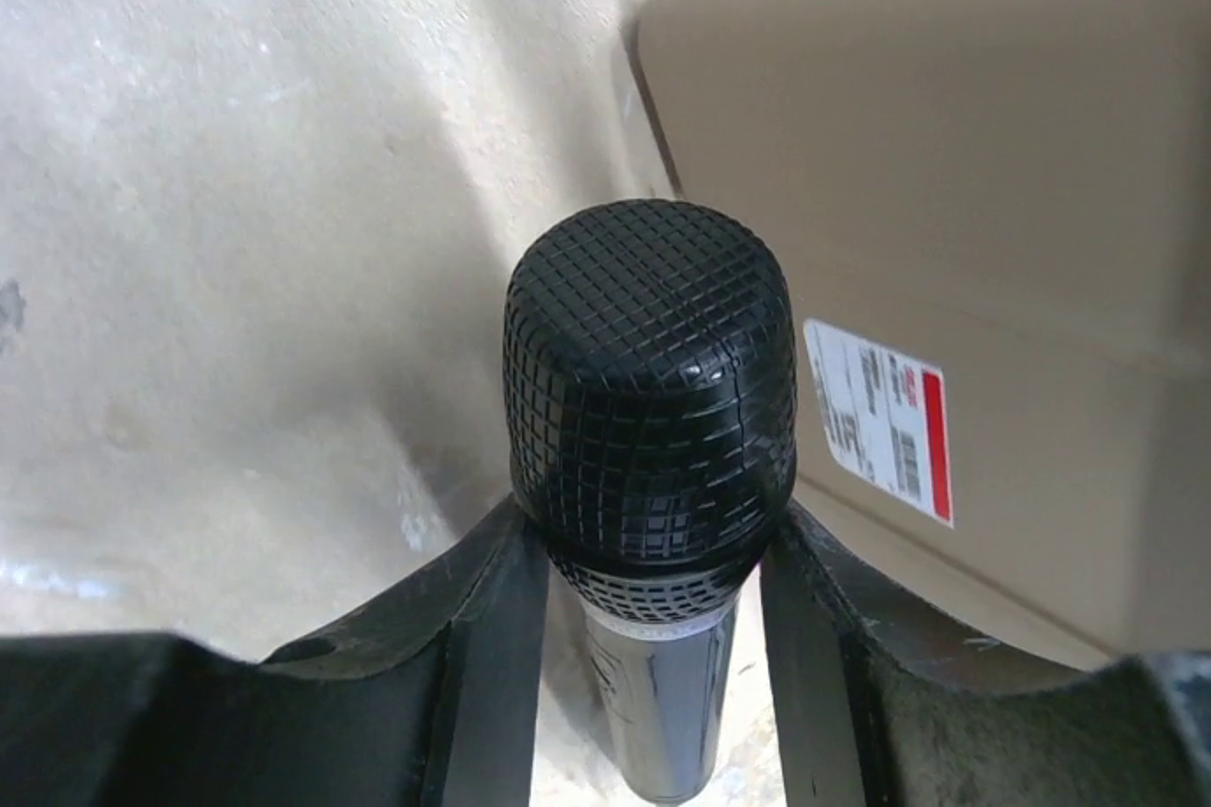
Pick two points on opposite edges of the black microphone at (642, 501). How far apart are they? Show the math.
Physical size ≈ 4.0 cm
Edge pixels: (519, 501), (788, 501)
Apparent size = 788 − 519 = 269 px
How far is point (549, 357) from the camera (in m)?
0.094
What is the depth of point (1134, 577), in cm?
14.8
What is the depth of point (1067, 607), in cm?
17.3
